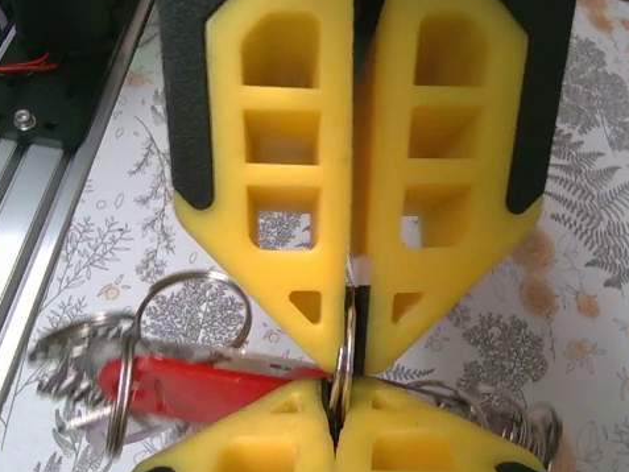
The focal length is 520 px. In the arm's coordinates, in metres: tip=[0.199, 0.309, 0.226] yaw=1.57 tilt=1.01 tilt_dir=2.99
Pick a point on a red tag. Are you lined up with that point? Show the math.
Red tag: at (211, 380)
Where the gripper would land if lowered straight down: (333, 406)
Offset right in the picture ≈ -0.022 m
Offset up in the picture ≈ 0.007 m
Picture right, in the arm's axes = (cos(yaw), sin(yaw)) = (cos(1.57), sin(1.57)) = (0.001, 1.000)
Picture up, in the arm's axes = (-sin(yaw), cos(yaw)) = (-1.000, 0.001)
Move = offset right × picture right + offset up × picture up = -0.022 × (0.001, 1.000) + 0.007 × (-1.000, 0.001) = (-0.007, -0.022) m
Target = tip + move = (0.199, 0.309) + (-0.007, -0.022) = (0.192, 0.287) m
Distance to move = √((-0.007)² + (-0.022)²) = 0.023 m
Lined up (within 0.02 m)? 0.023 ≥ 0.02, so no
